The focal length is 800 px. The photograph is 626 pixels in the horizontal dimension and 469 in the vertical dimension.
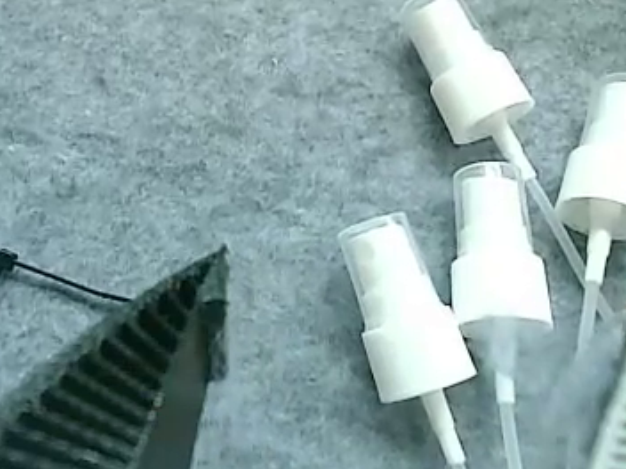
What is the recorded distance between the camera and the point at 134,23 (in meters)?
0.233

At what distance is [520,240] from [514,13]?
0.261 feet

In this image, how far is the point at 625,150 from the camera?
20.7cm

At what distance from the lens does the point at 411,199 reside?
0.219 m

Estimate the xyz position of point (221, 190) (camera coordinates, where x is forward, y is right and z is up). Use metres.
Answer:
(0.217, -0.025, 0.012)

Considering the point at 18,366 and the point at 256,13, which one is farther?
the point at 256,13

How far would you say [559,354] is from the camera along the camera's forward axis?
208mm

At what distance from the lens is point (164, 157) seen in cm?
21.9

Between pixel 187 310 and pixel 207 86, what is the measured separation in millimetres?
125

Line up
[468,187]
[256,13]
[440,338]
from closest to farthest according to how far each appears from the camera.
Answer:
[440,338] → [468,187] → [256,13]

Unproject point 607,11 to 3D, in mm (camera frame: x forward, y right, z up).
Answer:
(244, 88, 67)

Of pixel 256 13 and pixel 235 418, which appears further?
pixel 256 13

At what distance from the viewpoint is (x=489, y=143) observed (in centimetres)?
22.7

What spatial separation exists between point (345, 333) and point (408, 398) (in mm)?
27

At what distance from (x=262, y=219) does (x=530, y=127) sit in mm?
80

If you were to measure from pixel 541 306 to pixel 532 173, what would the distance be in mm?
39

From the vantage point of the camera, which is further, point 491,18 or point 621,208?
point 491,18

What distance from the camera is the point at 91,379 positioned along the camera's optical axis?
9.7 cm

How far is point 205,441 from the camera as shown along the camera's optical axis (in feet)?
0.640

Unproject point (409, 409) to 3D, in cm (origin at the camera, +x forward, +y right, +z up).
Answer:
(20.1, 2.3, -4.2)

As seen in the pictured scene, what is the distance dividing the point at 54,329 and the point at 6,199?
0.128ft

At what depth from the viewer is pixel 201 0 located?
0.778 ft

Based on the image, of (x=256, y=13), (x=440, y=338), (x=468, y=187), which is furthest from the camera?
(x=256, y=13)
